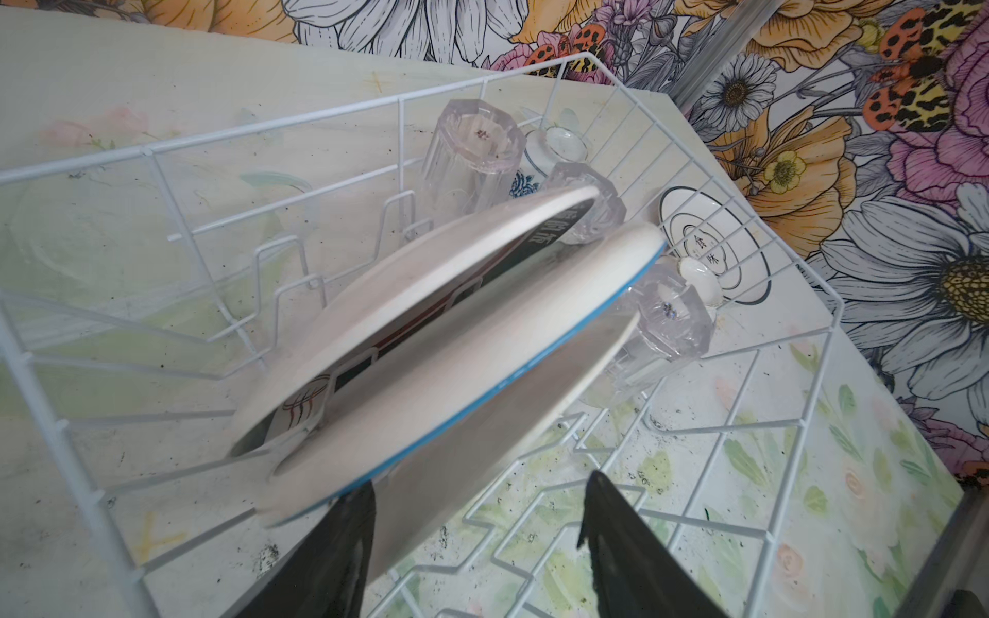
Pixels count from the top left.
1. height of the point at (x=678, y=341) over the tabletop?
Its height is 111 millimeters.
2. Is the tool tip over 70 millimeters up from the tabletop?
Yes
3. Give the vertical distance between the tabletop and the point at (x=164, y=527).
It's 0 millimeters up.
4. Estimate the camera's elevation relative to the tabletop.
It's 264 millimeters up.
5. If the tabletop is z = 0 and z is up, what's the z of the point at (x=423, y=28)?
Its height is 26 millimeters.
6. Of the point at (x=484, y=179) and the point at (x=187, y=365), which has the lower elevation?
The point at (x=187, y=365) is lower.
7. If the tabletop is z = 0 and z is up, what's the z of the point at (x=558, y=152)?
Its height is 81 millimeters.
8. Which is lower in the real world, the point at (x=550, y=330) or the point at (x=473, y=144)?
The point at (x=473, y=144) is lower.
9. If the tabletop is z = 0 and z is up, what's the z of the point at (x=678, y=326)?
It's 112 millimeters up.
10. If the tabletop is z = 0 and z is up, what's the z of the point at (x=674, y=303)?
It's 113 millimeters up.
